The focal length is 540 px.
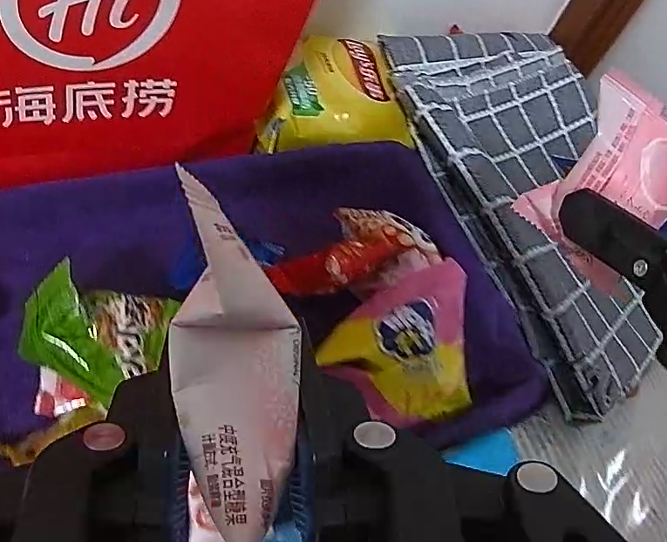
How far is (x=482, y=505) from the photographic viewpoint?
0.074m

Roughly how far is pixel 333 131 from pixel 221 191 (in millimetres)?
99

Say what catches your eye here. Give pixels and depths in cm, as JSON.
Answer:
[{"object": "purple cloth", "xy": [71, 229], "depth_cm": 28.9}, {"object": "red wrapper", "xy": [332, 264], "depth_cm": 29.6}, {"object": "green packet", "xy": [79, 334], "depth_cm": 20.7}, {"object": "pale grey packet", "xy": [236, 377], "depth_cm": 8.4}, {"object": "yellow-and-pink packet", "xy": [406, 351], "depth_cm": 26.8}]

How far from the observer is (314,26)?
41.8 centimetres

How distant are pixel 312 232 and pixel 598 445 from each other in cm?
27.3

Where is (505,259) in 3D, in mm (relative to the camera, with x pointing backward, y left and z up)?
(-365, -122, 6)

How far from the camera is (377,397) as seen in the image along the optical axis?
0.268m

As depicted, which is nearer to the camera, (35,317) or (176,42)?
(35,317)

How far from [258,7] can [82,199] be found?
15.0 centimetres

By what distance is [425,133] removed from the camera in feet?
1.283

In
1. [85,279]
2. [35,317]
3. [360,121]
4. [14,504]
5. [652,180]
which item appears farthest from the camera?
[360,121]

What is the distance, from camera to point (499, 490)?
7.6cm

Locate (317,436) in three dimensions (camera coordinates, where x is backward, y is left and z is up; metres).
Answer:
(-0.080, 0.002, -0.026)

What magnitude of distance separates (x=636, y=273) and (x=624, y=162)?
0.039 meters

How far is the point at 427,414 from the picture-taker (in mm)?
273

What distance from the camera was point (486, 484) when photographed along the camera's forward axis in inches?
3.05

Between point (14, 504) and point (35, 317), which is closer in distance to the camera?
point (14, 504)

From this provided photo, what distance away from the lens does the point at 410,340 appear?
0.882 ft
